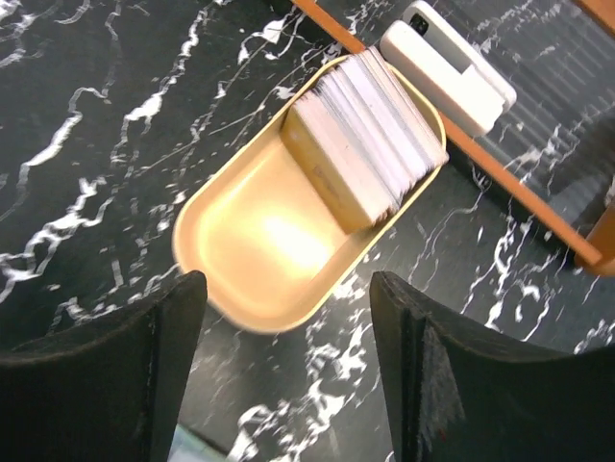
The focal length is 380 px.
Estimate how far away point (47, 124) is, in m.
0.26
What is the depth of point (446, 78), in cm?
26.7
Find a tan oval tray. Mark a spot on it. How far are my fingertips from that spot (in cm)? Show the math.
Where the fingertips would meet: pixel (287, 277), depth ~ 14.9 cm
Tan oval tray: pixel (272, 250), depth ~ 26.9 cm
Forward = object depth - fingertip depth = 26.9 - 14.9 = 12.0 cm
Right of the fingertips ~ -1.7 cm
Down from the fingertips ~ -0.5 cm
Distance = sqrt(forward**2 + right**2 + down**2) = sqrt(12.0**2 + (-1.7)**2 + (-0.5)**2) = 12.1 cm
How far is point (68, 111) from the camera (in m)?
0.26
